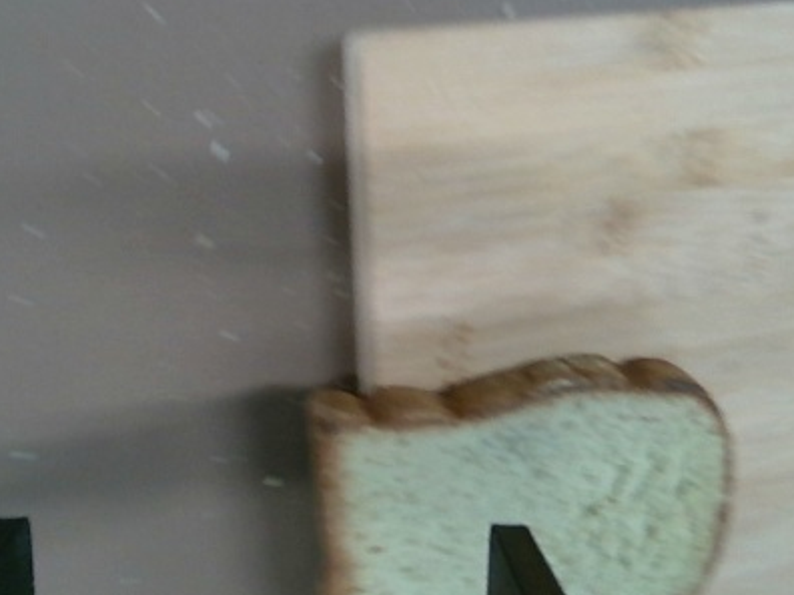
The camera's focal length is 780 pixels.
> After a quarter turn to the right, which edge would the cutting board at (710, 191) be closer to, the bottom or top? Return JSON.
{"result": "bottom"}
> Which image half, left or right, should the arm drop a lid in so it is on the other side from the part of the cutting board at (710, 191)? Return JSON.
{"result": "left"}
